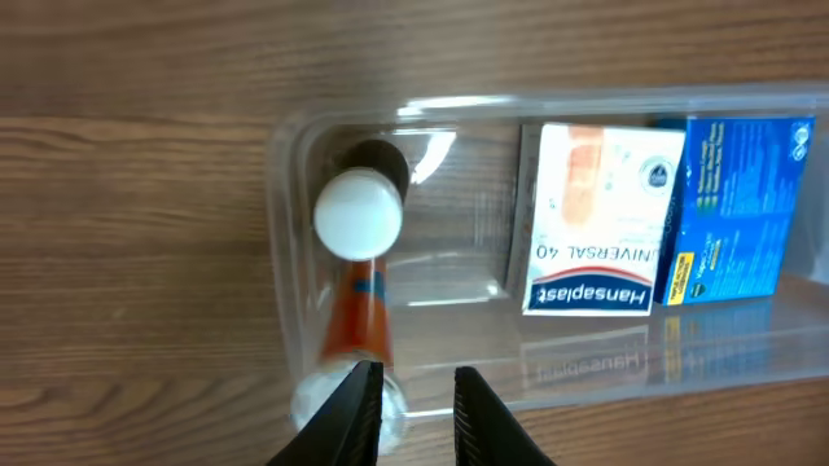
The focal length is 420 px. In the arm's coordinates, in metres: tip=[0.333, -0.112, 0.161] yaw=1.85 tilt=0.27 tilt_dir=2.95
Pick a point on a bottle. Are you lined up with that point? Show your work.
Bottle: pixel (356, 304)
Going straight down, the gripper lands at: (380, 230)
Error right in the picture ≈ -0.014 m
Error up in the picture ≈ -0.018 m
Picture right, in the arm's axes = (cos(yaw), sin(yaw)) = (cos(1.85), sin(1.85)) = (-0.276, 0.961)
Picture up, in the arm's axes = (-sin(yaw), cos(yaw)) = (-0.961, -0.276)
Move = error right × picture right + error up × picture up = -0.014 × (-0.276, 0.961) + (-0.018) × (-0.961, -0.276) = (0.021, -0.008) m
Goal = tip + move = (0.333, -0.112) + (0.021, -0.008) = (0.354, -0.120) m
Distance to move = √(0.021² + (-0.008)²) = 0.022 m
Lined up (within 0.02 m)? 0.022 ≥ 0.02, so no
